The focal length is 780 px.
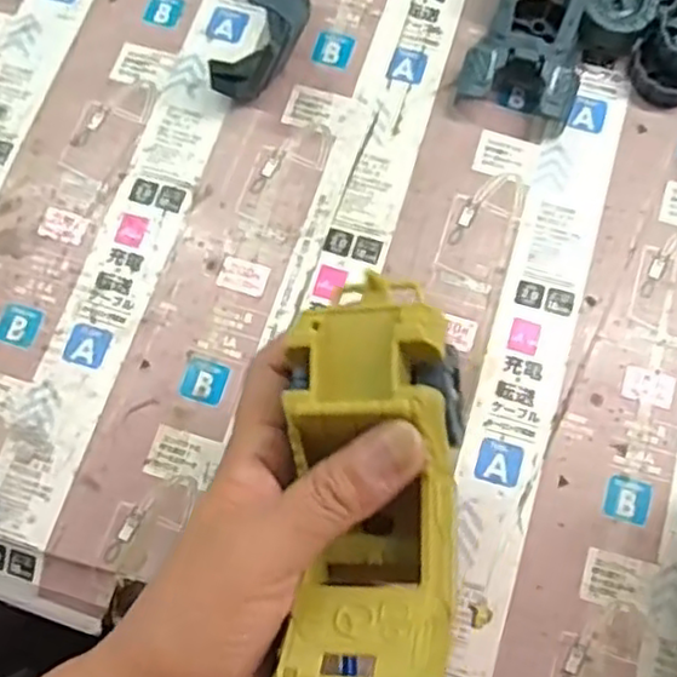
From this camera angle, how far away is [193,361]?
36.8 centimetres

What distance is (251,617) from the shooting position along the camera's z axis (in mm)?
237

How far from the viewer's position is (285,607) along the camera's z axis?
0.803 feet

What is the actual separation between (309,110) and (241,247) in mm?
83

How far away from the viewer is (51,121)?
424 mm

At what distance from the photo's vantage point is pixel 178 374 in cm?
36.7

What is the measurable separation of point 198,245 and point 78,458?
4.63 inches

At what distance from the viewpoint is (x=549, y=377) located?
0.364m

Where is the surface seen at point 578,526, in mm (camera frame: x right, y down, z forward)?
(107, 84, 338)

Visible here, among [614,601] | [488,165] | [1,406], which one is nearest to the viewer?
[614,601]

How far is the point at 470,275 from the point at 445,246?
1.9cm

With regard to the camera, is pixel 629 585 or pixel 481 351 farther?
pixel 481 351

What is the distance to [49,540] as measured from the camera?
0.342m

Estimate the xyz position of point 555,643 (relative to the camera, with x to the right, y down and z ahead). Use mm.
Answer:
(93, 131, 319)

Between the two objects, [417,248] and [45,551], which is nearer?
[45,551]

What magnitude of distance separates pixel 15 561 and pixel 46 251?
152mm

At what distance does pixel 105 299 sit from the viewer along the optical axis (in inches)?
15.11

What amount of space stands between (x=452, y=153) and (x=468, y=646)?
0.239 meters

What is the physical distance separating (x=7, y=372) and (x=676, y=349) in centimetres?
31.6

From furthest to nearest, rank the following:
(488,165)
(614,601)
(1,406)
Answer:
(488,165) > (1,406) > (614,601)

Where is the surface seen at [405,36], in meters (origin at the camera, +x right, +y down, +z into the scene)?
(0.035, -0.155, 0.433)

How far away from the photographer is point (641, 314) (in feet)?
1.235

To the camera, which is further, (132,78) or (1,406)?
(132,78)
